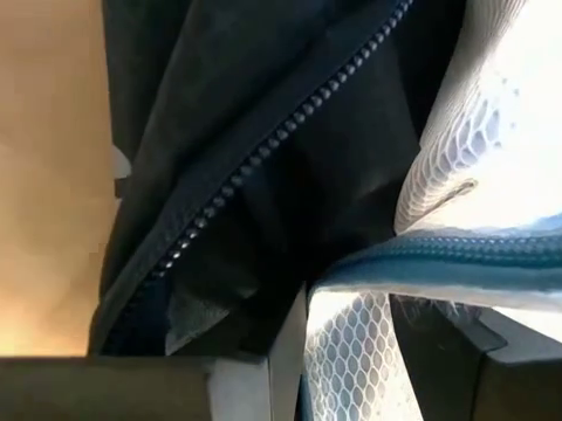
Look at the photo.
10 centimetres — is the spot at pixel column 237, row 158 closer than that to the camera?
yes
Give the depth of the spot at pixel column 519, row 289 relative to the camera. A rough figure will do.
Its depth is about 6 centimetres.
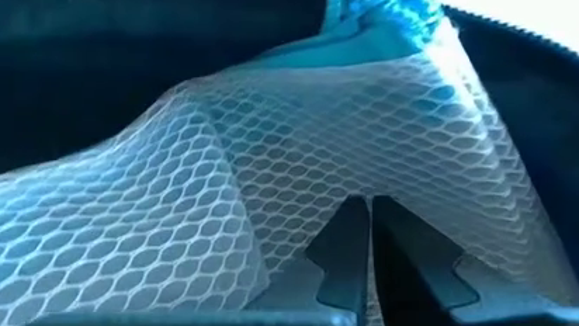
20 centimetres — is the spot at pixel column 433, row 62 closer than that to the camera?
yes
Give the depth of the spot at pixel column 319, row 210 relative to the camera. A rough figure will do.
Its depth is about 11 centimetres.
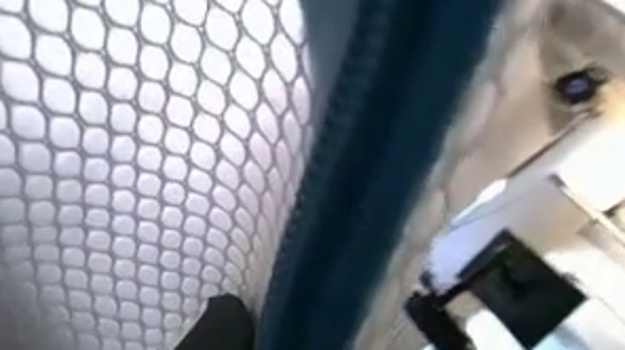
8 centimetres — is the spot at pixel column 402, row 142 closer than that to the camera?
yes
Give the depth of the spot at pixel column 108, row 275 relative to the camera. A rough figure will do.
Its depth is about 12 centimetres.
